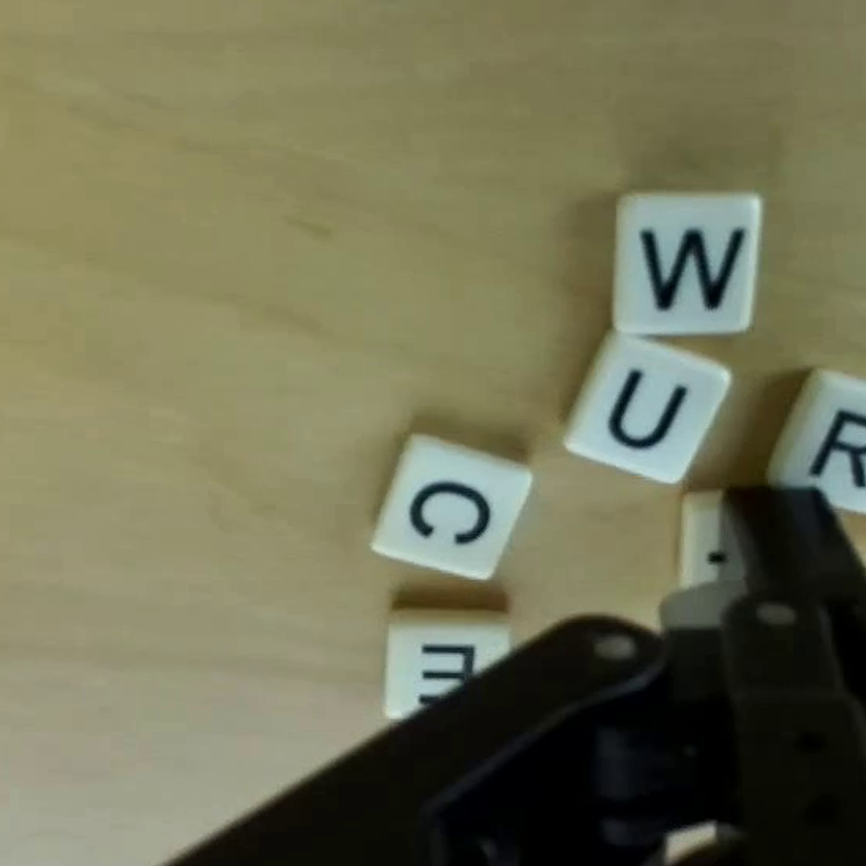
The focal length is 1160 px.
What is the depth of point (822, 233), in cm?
15.6
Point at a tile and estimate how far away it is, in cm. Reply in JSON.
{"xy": [688, 236], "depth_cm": 15.0}
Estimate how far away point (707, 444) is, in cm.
16.8
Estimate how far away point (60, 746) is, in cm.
17.9
